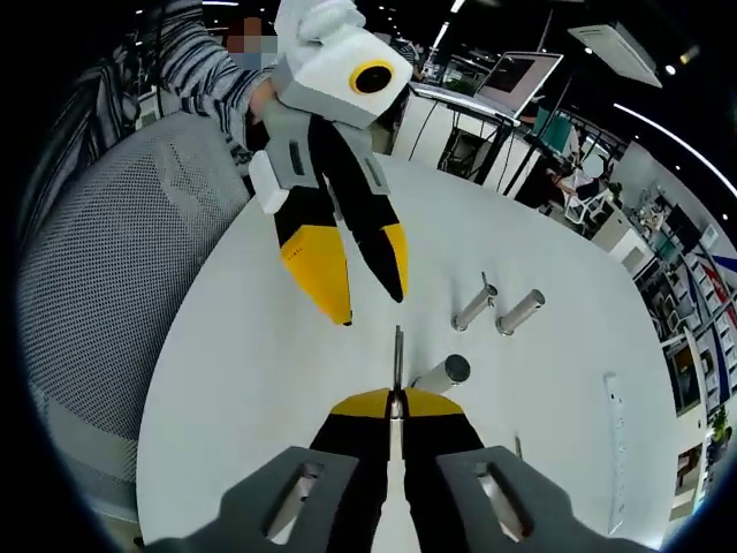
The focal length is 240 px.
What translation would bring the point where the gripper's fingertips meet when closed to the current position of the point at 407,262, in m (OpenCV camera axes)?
(0.011, -0.074, 0.025)

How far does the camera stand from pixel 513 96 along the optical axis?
41.2 centimetres

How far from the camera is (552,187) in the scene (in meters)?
1.734

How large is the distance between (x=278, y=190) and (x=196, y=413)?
0.176 m

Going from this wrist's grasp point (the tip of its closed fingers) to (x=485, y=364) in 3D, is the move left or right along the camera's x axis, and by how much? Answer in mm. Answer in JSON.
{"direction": "right", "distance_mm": 98}

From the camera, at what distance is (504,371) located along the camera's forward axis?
22.0 centimetres

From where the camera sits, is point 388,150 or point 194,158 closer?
point 194,158

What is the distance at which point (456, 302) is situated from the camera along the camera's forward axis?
0.857 feet

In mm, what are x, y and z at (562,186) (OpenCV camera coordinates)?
(1651, -887, 1676)

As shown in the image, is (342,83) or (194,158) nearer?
(342,83)

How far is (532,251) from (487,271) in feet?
0.506

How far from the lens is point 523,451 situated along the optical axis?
0.545 feet

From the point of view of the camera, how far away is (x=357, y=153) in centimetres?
14.6

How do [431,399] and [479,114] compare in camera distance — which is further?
[479,114]

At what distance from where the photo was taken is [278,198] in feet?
0.345

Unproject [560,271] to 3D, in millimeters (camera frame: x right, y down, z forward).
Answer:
(336, -21, 376)

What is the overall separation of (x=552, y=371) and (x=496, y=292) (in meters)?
0.153

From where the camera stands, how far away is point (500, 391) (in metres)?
0.205

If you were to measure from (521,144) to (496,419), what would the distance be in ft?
6.619

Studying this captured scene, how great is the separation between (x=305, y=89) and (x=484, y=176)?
78.6cm

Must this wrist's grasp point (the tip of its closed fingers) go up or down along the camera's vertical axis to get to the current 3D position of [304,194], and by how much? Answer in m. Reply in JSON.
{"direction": "up", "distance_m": 0.104}

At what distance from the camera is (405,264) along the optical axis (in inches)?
5.88

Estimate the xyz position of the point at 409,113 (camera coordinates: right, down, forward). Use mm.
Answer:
(207, -1348, 1608)

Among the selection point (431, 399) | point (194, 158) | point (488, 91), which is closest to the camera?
point (431, 399)

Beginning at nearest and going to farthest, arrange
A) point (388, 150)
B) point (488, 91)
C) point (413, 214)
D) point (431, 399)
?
point (431, 399)
point (413, 214)
point (488, 91)
point (388, 150)

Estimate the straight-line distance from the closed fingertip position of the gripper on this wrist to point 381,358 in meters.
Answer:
0.076

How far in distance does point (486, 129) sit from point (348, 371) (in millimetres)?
2039
